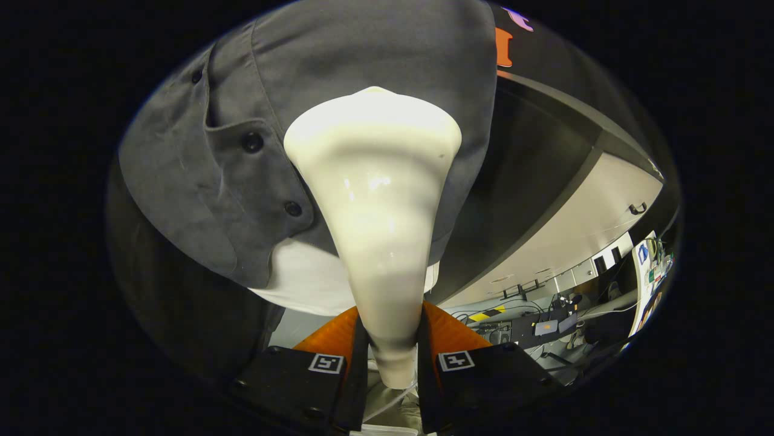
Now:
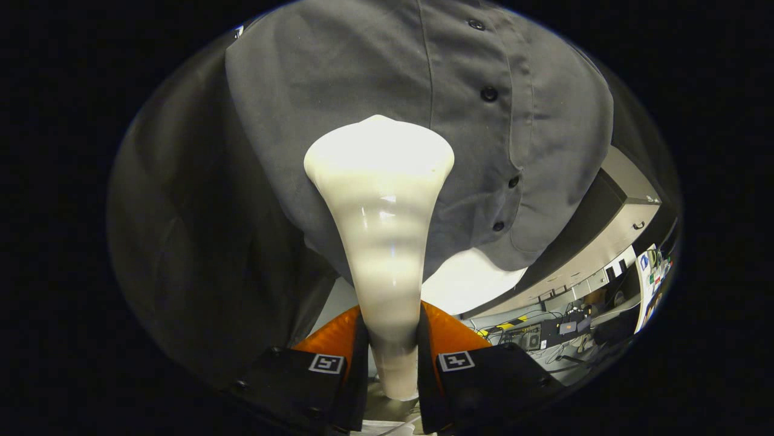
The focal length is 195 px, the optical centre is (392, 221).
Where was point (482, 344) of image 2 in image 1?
on the gripper
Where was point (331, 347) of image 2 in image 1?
on the gripper
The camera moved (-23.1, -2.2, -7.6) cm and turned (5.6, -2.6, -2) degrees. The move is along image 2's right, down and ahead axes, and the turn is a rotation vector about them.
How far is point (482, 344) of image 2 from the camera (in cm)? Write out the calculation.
Same point in image 1: it moves with the camera, so can't triangulate
Depth by eye ≈ 7.2 cm
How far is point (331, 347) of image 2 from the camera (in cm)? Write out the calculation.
Same point in image 1: it moves with the camera, so can't triangulate
Depth by eye ≈ 7.6 cm
